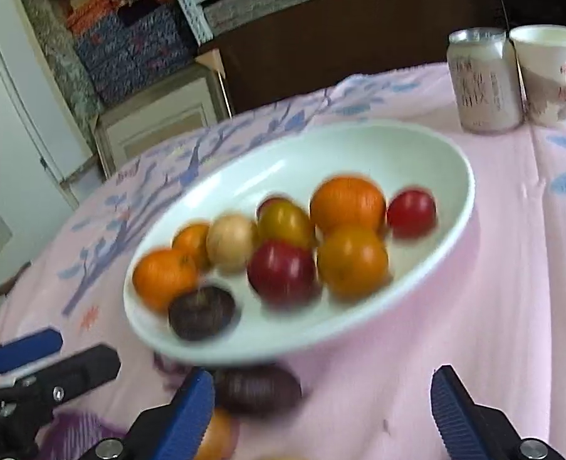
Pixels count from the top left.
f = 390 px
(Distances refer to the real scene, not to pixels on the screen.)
Q1. What is the direct line distance between point column 217, row 175 and point column 115, row 11? Reply in plain English.
A1. That's roughly 1379 mm.

Q2. If you measured from the camera, would point column 217, row 175 or point column 17, row 192 be closer? Reply in plain English.
A2. Point column 217, row 175, by the look of it.

Q3. Point column 458, row 437 vs point column 345, row 52: is the first one nearer the camera? Write 1 for yes and 0 for no.
A3. 1

Q4. I'm trying to tell which is farther from the camera, point column 261, row 177 or point column 115, row 11. Reply in plain English.
A4. The farther one is point column 115, row 11.

Q5. Point column 458, row 437 from point column 261, row 177, distance? Reply in plain English.
A5. Looks like 309 mm.

Q6. Can you tell how far point column 174, row 348 is from the camera? Reply in plain English.
A6. Depth: 193 mm.

Q7. how far point column 174, row 348 from point column 345, row 52
Reply in plain English.
A7. I'd say 1055 mm.

